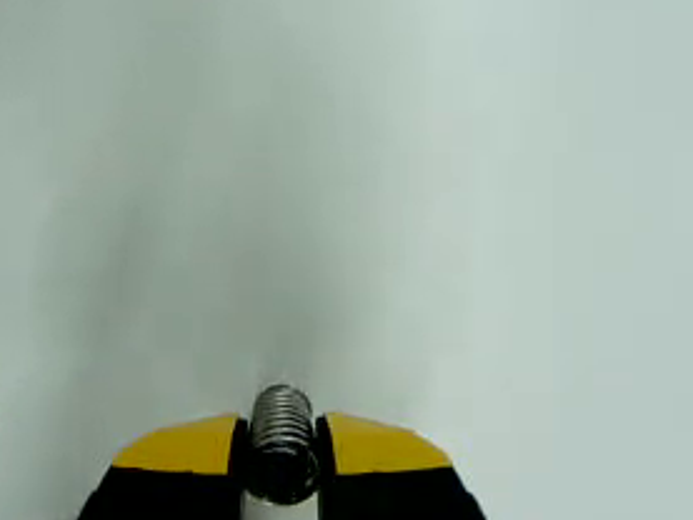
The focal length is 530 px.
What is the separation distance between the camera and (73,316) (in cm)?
15.3

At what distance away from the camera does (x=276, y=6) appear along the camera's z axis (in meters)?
0.167

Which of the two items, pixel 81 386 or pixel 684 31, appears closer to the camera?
pixel 81 386

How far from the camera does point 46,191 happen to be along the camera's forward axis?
15.5cm

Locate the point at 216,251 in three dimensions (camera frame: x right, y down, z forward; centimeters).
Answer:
(-4.0, -0.2, 15.9)

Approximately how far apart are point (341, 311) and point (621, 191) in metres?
0.110

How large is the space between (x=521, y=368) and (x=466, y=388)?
0.020m

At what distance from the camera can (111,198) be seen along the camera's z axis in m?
0.157

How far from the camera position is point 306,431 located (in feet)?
0.374

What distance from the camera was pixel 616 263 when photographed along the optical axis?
6.74 inches

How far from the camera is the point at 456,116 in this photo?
0.170 meters

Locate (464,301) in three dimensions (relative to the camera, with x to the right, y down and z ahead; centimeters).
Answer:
(3.7, 1.4, 16.5)

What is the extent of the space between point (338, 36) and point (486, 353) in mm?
117

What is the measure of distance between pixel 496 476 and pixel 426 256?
7.9 centimetres

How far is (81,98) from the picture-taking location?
158mm

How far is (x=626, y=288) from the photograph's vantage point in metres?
0.171

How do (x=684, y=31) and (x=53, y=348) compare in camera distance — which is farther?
(x=684, y=31)

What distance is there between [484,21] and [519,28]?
0.047ft

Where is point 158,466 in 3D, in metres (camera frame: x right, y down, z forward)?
(-0.031, 0.038, 0.084)

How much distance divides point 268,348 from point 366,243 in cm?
4.4
